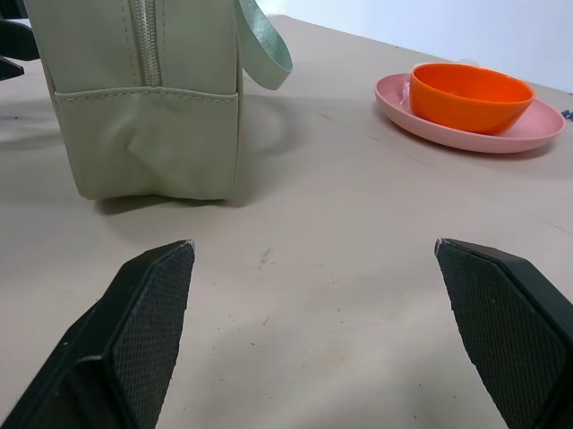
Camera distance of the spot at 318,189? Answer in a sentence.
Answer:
The spot at 318,189 sits about 0.257 metres away.
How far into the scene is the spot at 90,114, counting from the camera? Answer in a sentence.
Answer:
I'd estimate 0.187 metres.
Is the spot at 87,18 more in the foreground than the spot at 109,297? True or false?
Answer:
false
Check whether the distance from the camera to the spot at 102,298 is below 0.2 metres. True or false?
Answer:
true
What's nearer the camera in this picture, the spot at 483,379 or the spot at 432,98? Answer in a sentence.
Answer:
The nearer one is the spot at 483,379.
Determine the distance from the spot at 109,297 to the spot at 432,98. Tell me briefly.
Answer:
Close to 0.349 metres.
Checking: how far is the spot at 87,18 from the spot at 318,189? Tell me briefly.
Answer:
roughly 0.168 metres
